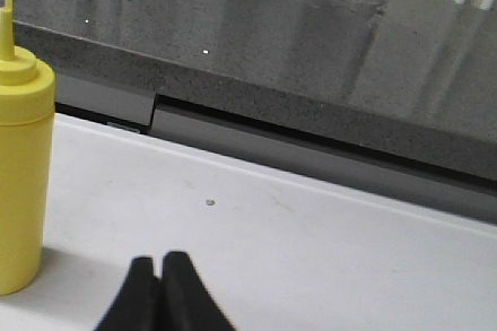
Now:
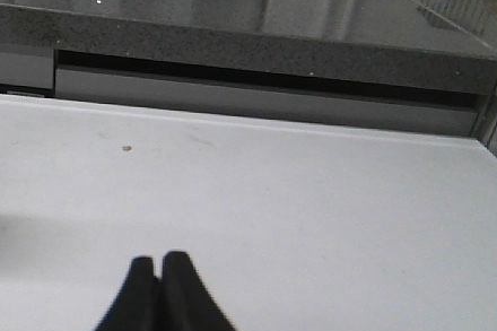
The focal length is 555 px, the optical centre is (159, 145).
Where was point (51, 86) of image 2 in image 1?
[148, 123]
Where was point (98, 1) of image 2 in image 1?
[204, 49]
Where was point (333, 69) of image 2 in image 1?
[430, 154]
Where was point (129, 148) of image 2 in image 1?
[212, 203]
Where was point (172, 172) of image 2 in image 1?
[250, 236]
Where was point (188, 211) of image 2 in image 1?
[260, 283]
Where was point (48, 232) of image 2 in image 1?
hidden
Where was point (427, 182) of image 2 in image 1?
out of view
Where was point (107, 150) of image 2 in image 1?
[192, 202]
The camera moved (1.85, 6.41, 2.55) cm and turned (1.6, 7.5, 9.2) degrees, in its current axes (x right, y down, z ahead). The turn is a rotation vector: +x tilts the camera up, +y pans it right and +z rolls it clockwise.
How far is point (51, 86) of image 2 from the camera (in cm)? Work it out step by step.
Same point in image 1: (148, 123)
Lens distortion: small
With the camera's turn undone = (148, 123) rotated by (-1.6, -7.5, -9.2) degrees = (73, 146)
Shift in y = 146 - 86 = 60 px
Pixels from centre = 146 - 145 = 1 px
Depth = (focal length * move down - pixels from centre * move ahead) / shift = (555 * 6.41 - 1 * 2.55) / 60 = (3557.55 - 2.55) / 60 = 3555 / 60 = 59.2 cm
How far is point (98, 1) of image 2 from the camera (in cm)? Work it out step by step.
Same point in image 1: (204, 49)
Lens distortion: small
With the camera's turn undone = (204, 49) rotated by (-1.6, -7.5, -9.2) degrees = (117, 65)
Shift in y = 65 - 1 = 64 px
Pixels from centre = 65 - 145 = -80 px
Depth = (focal length * move down - pixels from centre * move ahead) / shift = (555 * 6.41 - (-80) * 2.55) / 64 = (3557.55 - (-204)) / 64 = 3761.55 / 64 = 58.8 cm
